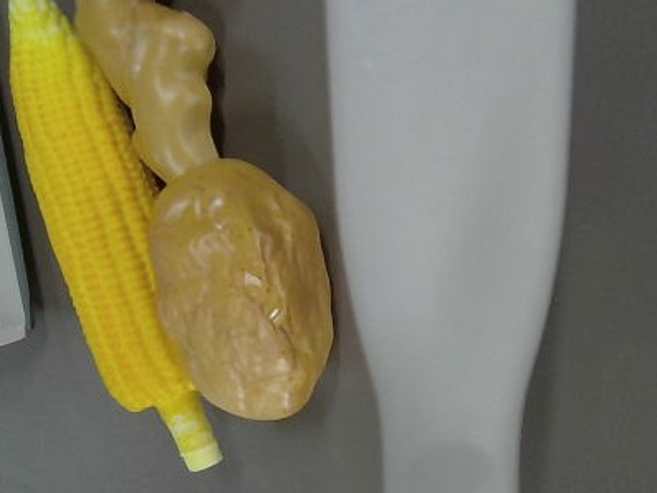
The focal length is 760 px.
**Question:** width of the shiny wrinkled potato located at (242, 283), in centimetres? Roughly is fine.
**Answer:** 6 cm

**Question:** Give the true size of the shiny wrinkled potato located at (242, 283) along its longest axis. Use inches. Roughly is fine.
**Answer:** 4 in

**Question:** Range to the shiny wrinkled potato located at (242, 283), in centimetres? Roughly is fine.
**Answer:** 25 cm

